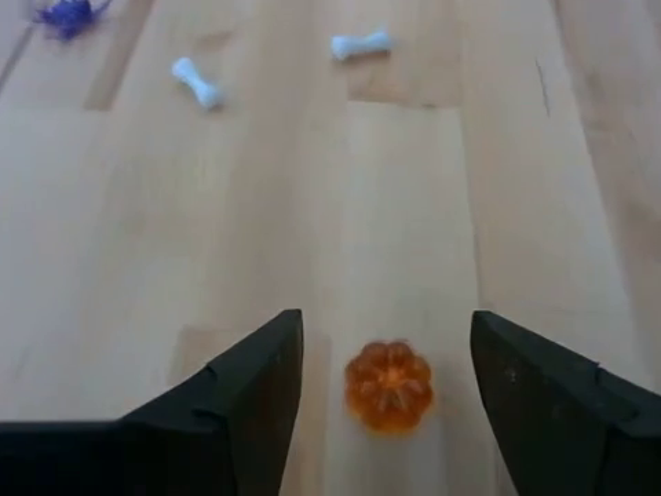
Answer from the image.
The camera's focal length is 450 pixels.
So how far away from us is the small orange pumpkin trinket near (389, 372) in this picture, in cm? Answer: 11.6 centimetres.
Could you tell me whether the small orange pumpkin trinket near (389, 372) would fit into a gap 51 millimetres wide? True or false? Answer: true
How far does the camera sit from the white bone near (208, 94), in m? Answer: 0.167 metres, roughly.
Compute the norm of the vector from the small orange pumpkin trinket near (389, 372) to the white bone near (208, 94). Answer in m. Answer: Around 0.121 metres, point to point.
